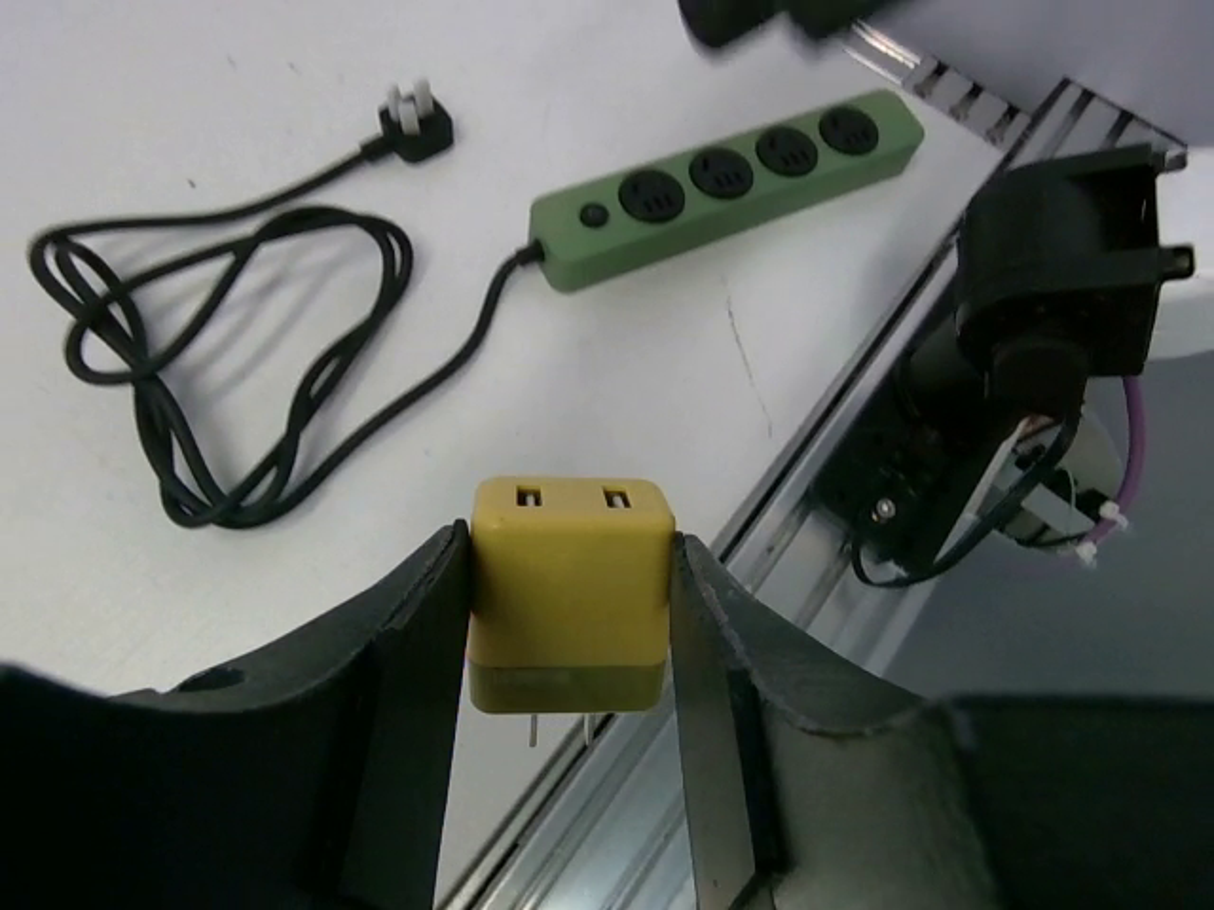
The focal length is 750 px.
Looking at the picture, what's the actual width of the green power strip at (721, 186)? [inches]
I'd say 2.0 inches.
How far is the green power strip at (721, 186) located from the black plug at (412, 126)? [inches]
7.0 inches
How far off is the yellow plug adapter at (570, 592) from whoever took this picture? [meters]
About 0.143 meters from the camera.
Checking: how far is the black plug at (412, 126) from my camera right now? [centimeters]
The black plug at (412, 126) sits about 41.7 centimeters away.
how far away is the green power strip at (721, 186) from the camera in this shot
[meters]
That's 0.413 meters.
